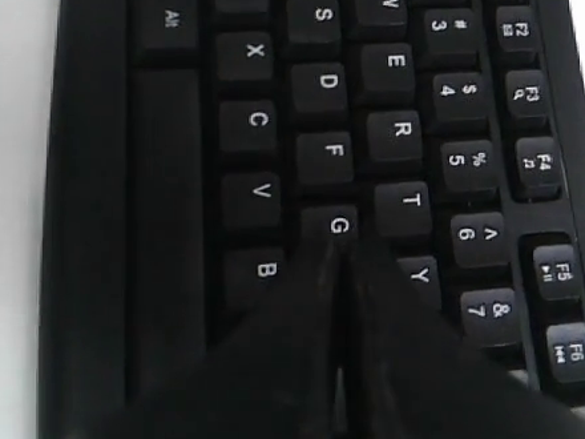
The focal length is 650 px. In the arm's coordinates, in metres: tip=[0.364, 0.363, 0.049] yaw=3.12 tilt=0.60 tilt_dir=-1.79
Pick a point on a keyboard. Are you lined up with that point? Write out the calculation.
Keyboard: pixel (315, 36)
Spot straight below the gripper: (315, 306)
Offset right in the picture: about -0.001 m
Offset up in the picture: about 0.070 m
Picture right, in the arm's axes = (cos(yaw), sin(yaw)) = (cos(3.12), sin(3.12)) = (-1.000, 0.022)
Picture up, in the arm's axes = (-sin(yaw), cos(yaw)) = (-0.022, -1.000)
Move = offset right * picture right + offset up * picture up = -0.001 * (-1.000, 0.022) + 0.070 * (-0.022, -1.000) = (-0.001, -0.070) m
Goal = tip + move = (0.364, 0.363) + (-0.001, -0.070) = (0.363, 0.293) m
Length of the move = sqrt((-0.001)^2 + (-0.070)^2) = 0.070 m
Lined up (within 0.02 m)? 0.070 >= 0.02, so no
